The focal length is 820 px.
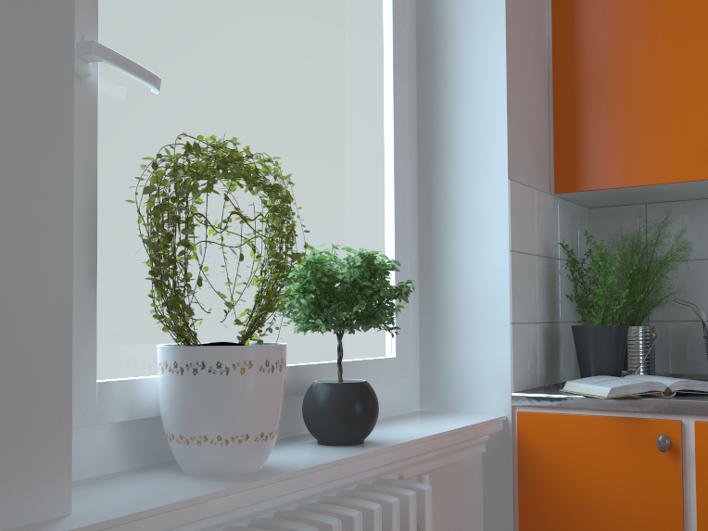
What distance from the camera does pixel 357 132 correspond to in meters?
2.00

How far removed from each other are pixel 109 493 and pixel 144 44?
753mm

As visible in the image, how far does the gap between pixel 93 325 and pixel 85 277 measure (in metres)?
0.08

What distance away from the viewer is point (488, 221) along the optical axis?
2.15 m

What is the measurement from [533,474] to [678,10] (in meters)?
1.29

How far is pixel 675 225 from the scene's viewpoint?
99.8 inches

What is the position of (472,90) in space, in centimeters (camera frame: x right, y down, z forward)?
(31, -47, 220)

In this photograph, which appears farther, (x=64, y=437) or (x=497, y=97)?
(x=497, y=97)

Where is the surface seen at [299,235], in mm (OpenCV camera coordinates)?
(-117, -64, 1782)

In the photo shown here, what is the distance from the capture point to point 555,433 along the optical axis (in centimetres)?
202

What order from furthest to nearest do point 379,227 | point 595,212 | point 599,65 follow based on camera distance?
point 595,212 → point 599,65 → point 379,227

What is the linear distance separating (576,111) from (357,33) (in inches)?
28.6

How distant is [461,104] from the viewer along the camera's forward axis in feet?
7.25

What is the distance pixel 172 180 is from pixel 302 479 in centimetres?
54

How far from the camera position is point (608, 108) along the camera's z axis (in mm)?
2306

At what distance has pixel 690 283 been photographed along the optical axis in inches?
98.4

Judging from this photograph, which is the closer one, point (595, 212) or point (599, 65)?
point (599, 65)

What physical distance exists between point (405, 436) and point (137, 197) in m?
0.76

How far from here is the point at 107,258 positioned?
1.34m

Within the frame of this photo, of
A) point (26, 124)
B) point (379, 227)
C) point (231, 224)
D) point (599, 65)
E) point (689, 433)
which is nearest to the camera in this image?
point (26, 124)

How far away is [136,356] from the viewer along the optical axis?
1.38 m

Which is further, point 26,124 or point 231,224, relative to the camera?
point 231,224

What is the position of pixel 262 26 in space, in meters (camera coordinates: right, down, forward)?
(-0.19, -0.49, 1.71)
